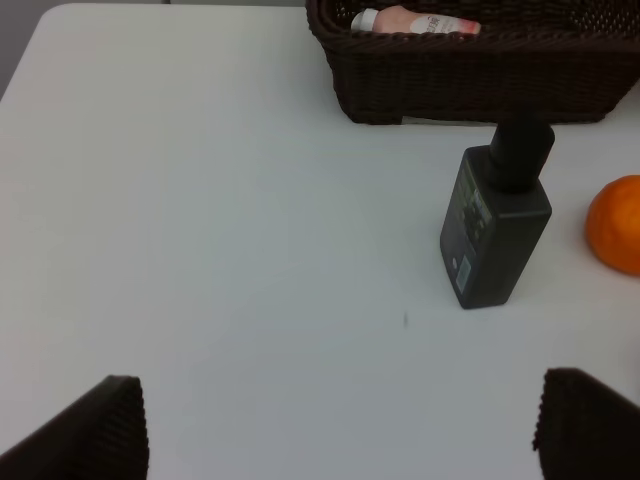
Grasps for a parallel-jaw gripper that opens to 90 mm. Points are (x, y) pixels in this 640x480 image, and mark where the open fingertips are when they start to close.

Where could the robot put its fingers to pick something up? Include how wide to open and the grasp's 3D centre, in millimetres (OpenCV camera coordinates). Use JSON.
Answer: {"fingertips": [[448, 162], [579, 179]], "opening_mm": 76, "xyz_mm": [115, -38, 363]}

